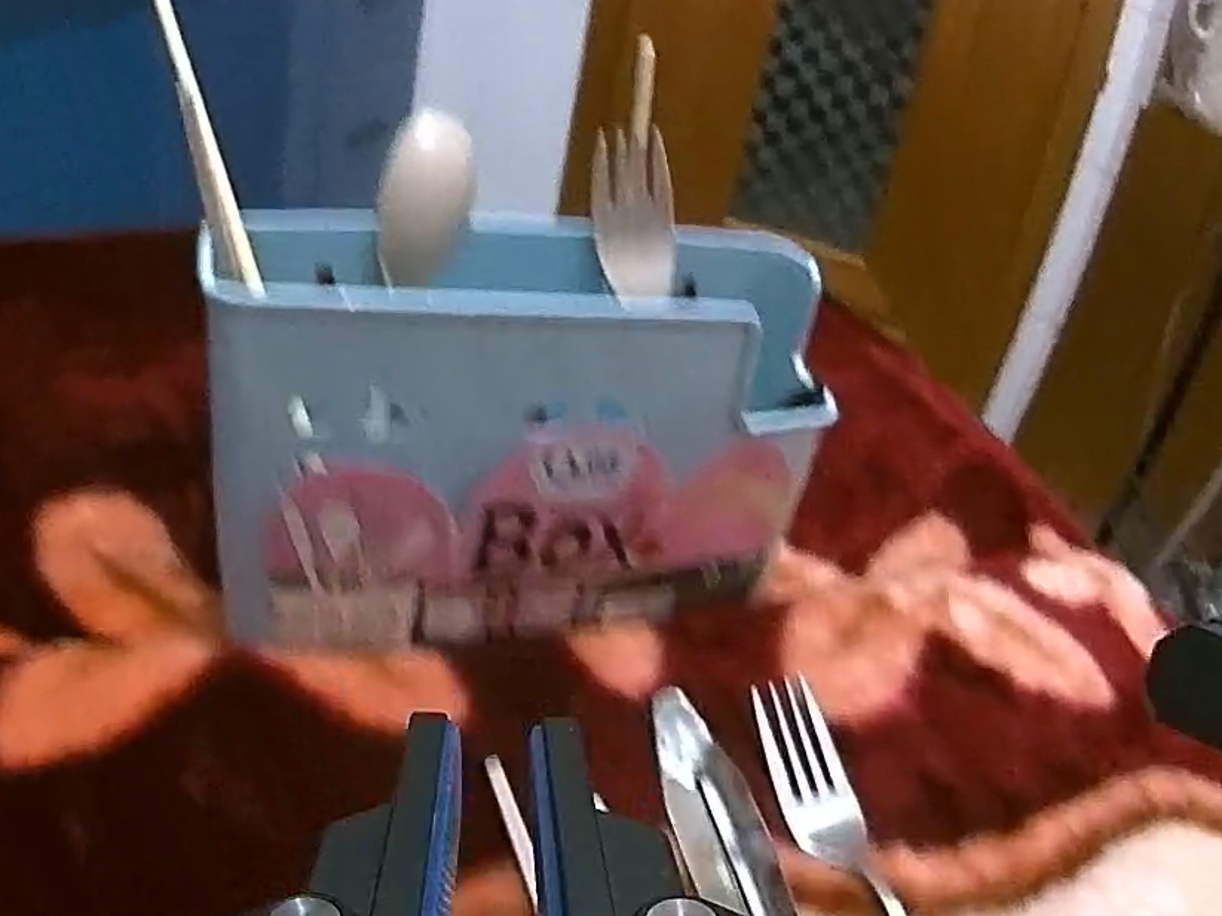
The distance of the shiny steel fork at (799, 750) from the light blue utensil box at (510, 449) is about 12.0 centimetres.
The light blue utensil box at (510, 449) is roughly 12.7 centimetres across.
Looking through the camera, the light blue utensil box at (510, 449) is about 24.0 centimetres away.
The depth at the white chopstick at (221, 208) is 22.8 centimetres.
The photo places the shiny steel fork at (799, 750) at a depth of 25.0 centimetres.
